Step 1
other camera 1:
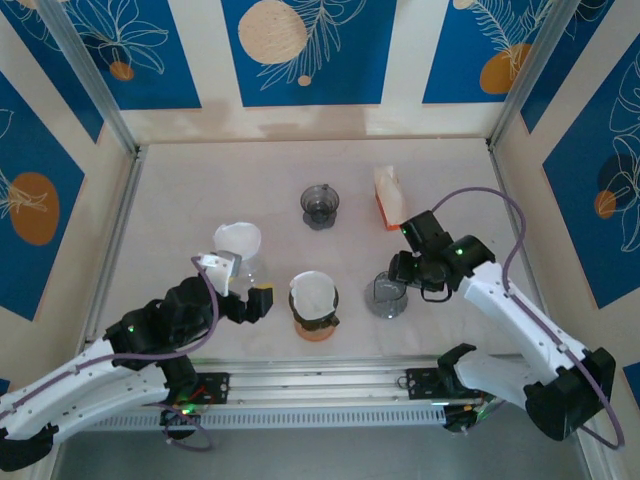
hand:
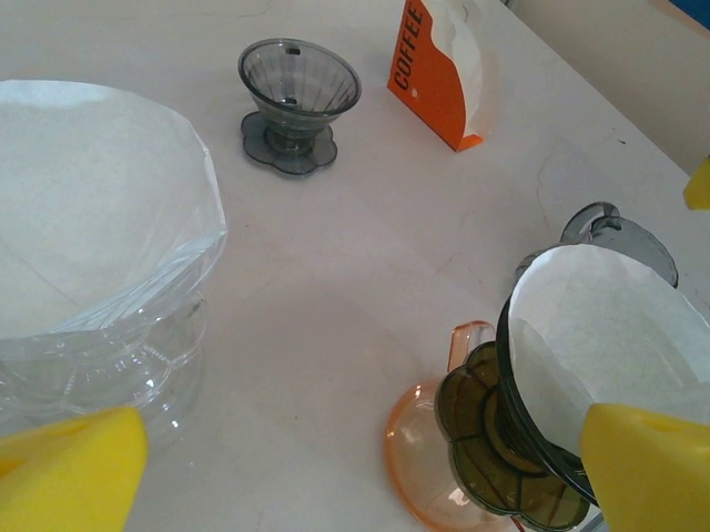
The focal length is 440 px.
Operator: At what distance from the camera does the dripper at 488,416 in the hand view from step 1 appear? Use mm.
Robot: Close to 226 mm.
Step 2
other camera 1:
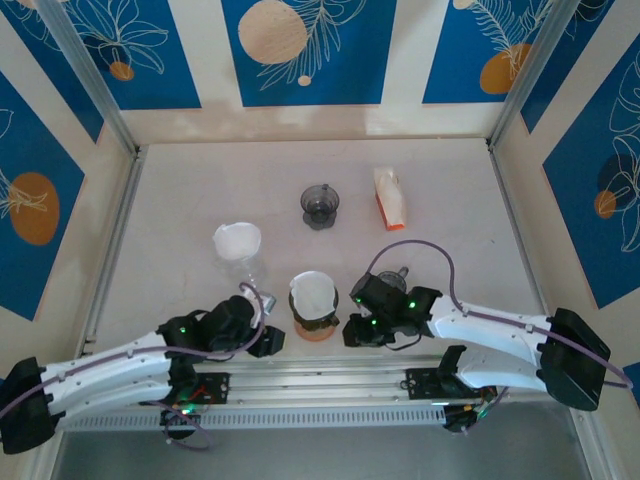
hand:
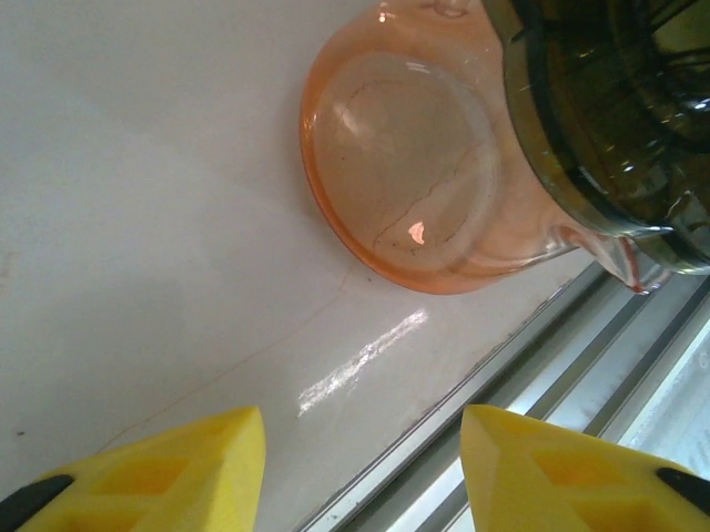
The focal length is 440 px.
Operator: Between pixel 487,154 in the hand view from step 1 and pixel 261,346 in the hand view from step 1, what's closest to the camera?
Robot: Looks like pixel 261,346 in the hand view from step 1.
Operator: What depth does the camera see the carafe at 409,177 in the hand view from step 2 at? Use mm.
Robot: Looks like 164 mm.
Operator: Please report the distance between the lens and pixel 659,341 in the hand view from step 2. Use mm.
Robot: Somewhere near 235 mm.
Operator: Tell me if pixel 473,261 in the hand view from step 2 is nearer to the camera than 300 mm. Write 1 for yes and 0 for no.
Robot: 1
